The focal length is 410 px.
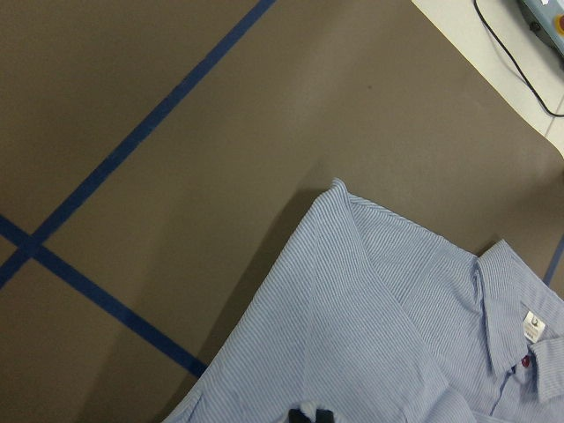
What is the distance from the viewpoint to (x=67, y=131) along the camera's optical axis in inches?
11.32

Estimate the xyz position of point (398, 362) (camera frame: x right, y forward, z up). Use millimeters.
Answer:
(100, 354, -129)

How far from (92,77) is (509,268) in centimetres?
41.1

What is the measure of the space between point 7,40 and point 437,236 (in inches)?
15.02

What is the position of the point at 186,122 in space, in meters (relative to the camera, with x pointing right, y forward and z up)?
(-0.075, 0.319, 0.071)

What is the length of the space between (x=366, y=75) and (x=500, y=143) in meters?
0.174

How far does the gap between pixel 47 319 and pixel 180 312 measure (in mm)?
85

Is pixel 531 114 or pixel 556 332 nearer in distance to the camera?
pixel 556 332

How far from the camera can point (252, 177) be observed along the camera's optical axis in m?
0.332

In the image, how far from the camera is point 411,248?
14.99 inches

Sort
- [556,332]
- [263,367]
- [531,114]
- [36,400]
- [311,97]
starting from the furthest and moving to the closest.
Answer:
[531,114] → [556,332] → [311,97] → [263,367] → [36,400]

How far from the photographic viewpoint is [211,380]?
0.289 meters

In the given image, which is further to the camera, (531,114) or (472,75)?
(531,114)

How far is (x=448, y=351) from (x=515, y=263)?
4.67 inches

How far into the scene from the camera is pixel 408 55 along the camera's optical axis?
0.412 meters

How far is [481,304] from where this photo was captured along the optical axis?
1.297ft

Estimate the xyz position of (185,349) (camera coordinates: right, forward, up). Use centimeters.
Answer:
(-7.0, 29.5, -9.7)

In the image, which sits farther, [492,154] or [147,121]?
[492,154]

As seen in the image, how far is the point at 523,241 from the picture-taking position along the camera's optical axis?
1.422ft

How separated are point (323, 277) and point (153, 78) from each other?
0.679ft

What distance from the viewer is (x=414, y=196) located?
389 mm

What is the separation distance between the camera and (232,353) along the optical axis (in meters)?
0.300

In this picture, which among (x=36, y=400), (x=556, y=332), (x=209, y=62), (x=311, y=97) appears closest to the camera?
(x=36, y=400)
